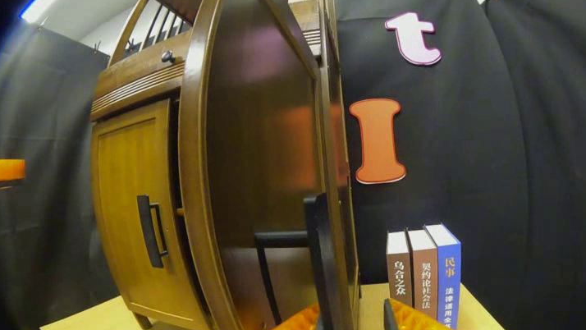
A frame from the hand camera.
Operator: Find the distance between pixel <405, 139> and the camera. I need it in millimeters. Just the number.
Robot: 801
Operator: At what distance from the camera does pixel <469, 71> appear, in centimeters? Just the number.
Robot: 73.3
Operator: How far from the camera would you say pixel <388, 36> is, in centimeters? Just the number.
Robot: 82.9
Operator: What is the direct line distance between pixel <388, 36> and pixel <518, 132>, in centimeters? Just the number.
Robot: 62.1
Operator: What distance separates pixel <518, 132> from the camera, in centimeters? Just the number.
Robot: 65.1
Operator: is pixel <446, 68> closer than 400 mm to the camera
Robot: Nope
